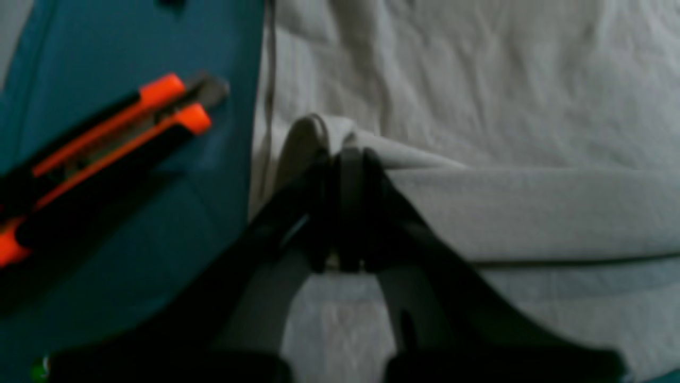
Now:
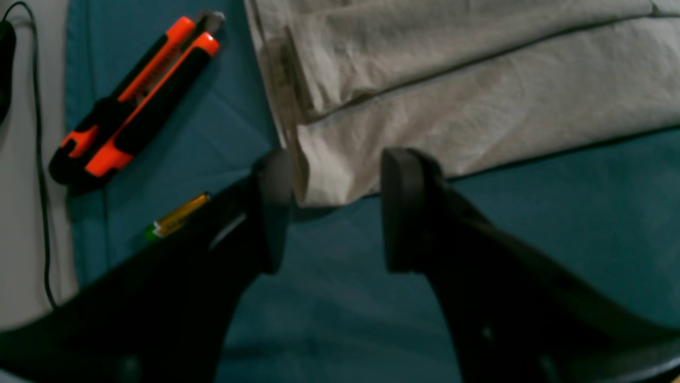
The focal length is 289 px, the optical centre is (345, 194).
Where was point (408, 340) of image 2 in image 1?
out of view
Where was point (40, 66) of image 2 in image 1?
out of view
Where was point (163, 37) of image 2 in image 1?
[135, 95]
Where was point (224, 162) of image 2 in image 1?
[171, 286]
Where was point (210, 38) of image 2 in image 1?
[201, 113]
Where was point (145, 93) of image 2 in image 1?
[82, 166]
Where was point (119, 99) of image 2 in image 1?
[36, 170]
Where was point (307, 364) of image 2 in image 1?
out of view
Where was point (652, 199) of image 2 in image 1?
out of view
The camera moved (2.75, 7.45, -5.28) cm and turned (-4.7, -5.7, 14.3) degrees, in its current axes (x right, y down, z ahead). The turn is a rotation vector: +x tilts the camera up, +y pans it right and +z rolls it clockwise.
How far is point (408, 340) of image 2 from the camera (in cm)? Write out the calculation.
Match in image 1: out of view, so can't triangulate
Estimated depth ~ 18.8 cm
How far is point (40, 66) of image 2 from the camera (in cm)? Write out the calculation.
Match in image 1: out of view, so can't triangulate
Estimated depth ~ 22.4 cm
